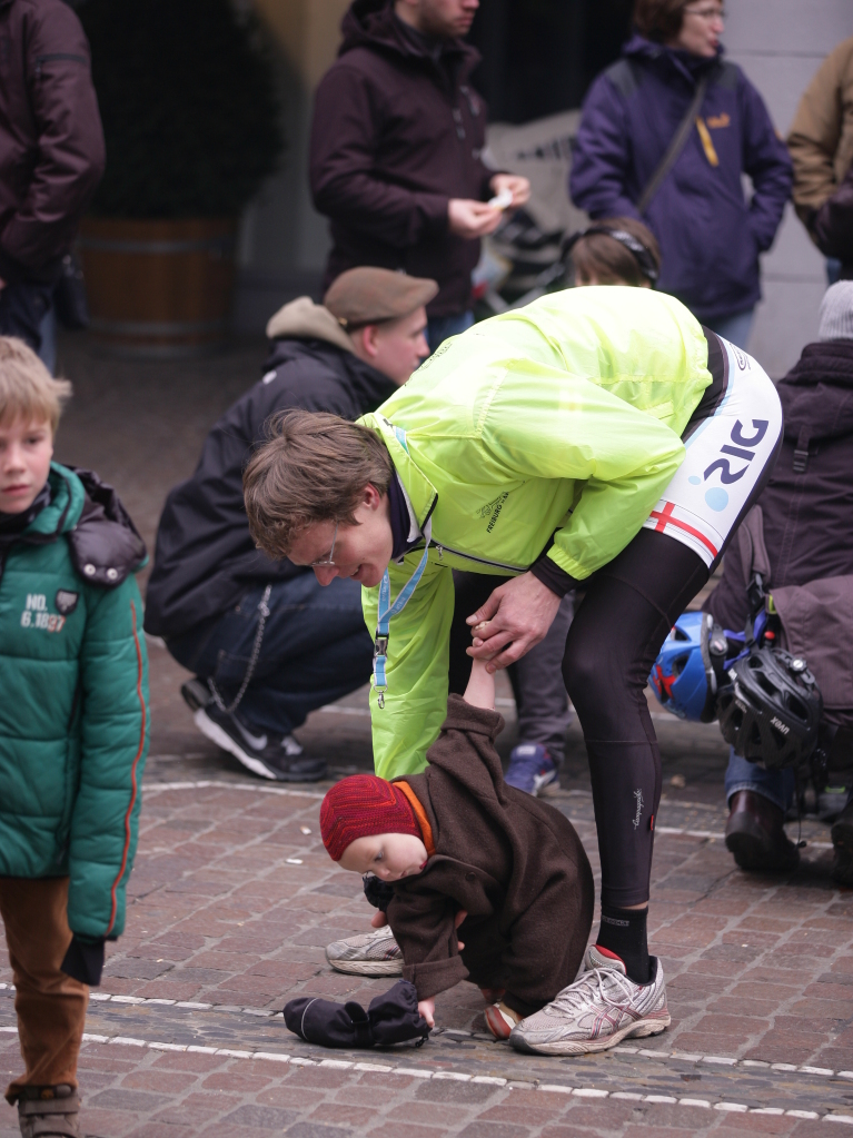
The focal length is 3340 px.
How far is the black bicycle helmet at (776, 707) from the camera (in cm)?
821.9
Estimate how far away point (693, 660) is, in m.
8.648
